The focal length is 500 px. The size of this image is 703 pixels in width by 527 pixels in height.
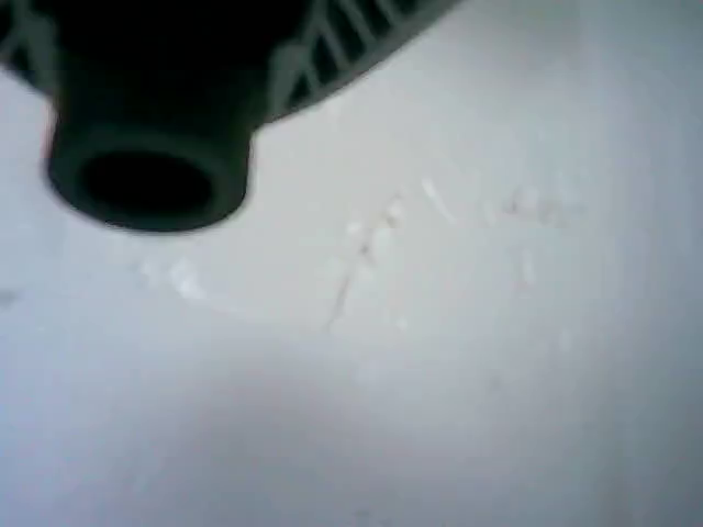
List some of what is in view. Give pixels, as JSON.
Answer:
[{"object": "black held sleeve", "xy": [147, 181]}]

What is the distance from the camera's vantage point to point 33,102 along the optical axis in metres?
0.179

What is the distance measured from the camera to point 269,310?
0.210 metres
